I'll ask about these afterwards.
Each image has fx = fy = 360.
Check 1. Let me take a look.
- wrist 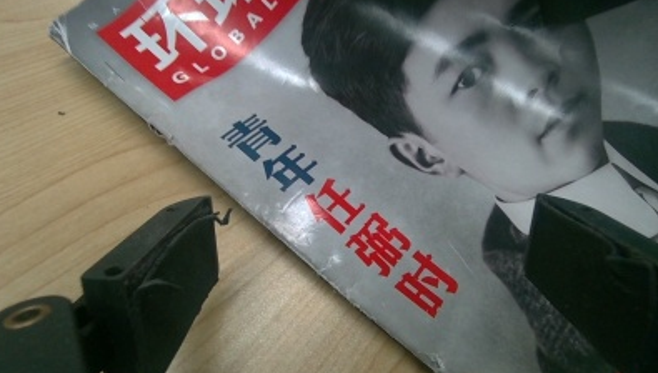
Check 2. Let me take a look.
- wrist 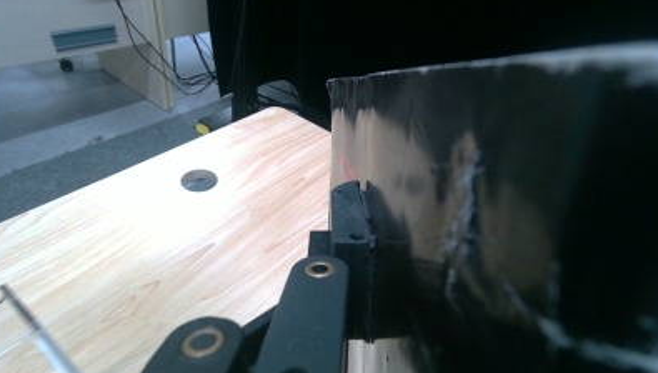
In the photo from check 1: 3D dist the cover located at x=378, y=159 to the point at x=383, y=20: 6.8 cm
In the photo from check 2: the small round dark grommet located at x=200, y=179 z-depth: 51.5 cm
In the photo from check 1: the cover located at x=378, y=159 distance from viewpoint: 14.3 cm
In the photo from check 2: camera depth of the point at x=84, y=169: 133.2 cm
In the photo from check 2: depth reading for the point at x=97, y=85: 179.1 cm
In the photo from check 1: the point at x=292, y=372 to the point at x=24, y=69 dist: 16.1 cm
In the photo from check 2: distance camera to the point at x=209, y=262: 40.9 cm
